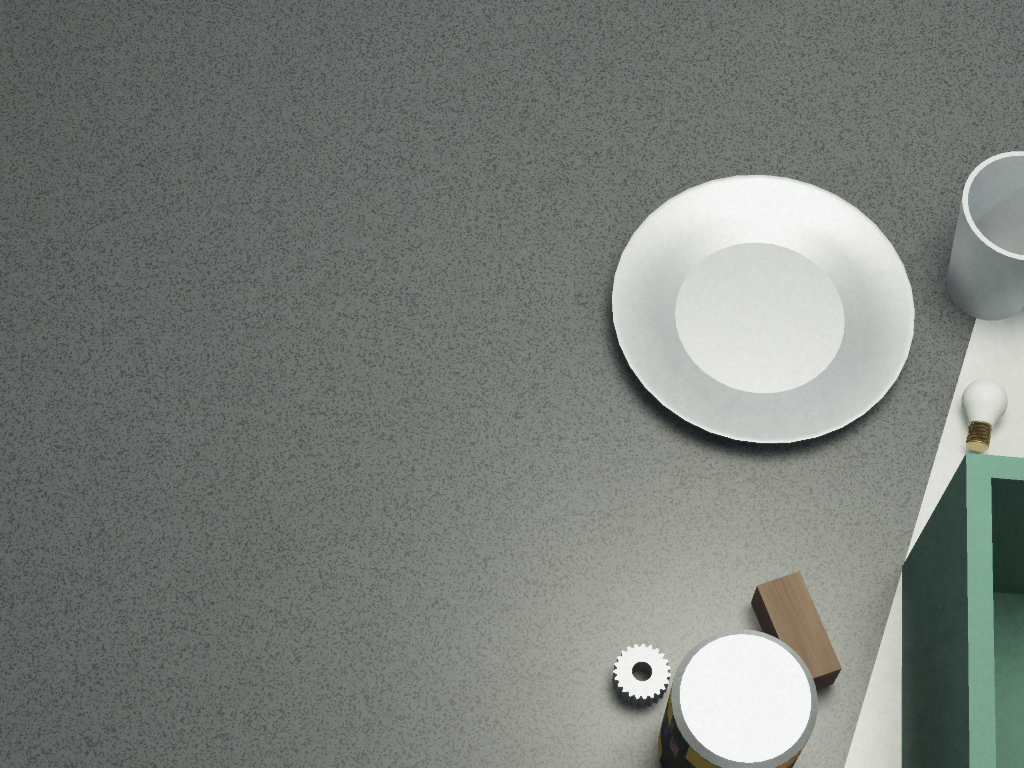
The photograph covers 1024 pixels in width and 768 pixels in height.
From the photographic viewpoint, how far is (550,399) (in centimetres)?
111.5

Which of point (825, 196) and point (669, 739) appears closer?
point (669, 739)

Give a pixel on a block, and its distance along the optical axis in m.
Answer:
[797, 625], 1.021 m

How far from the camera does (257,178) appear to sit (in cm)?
118.2

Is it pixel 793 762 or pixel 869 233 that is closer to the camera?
pixel 793 762

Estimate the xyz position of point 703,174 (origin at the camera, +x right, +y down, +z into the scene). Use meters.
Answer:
(0.123, -0.135, 1.181)

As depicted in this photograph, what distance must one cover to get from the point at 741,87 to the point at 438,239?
228 mm

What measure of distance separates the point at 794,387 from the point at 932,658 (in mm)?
217

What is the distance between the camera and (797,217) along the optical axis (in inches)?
45.41

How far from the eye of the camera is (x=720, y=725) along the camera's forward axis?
918mm

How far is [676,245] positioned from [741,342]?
0.075 metres

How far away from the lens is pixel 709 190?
1.154 meters

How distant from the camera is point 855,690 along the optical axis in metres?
1.037

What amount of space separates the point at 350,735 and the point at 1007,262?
1.509ft

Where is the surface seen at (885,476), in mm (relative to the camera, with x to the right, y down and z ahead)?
(222, 55, 1092)

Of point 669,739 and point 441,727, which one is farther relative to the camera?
point 441,727

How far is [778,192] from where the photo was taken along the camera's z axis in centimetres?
115.5

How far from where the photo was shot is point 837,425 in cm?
108.4

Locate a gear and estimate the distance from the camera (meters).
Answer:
(647, 665), 1.029 meters
